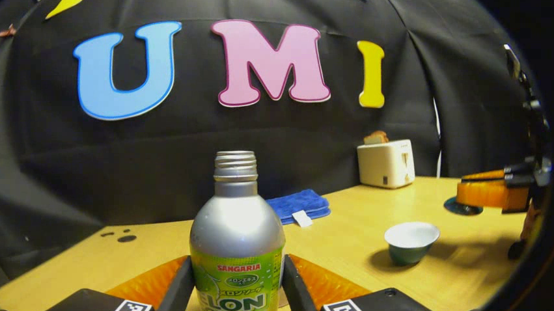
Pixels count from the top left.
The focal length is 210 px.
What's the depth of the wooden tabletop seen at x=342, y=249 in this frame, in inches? Somewhere near 11.8 in.
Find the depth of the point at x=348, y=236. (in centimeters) It's 34.8 cm away.
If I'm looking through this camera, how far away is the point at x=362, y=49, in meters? Roughly 0.678 m.
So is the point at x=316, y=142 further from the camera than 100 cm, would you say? No.
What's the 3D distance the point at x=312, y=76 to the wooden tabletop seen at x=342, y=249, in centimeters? About 52.2 cm, straight-line.
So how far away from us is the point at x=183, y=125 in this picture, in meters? Somewhere near 0.466 m.
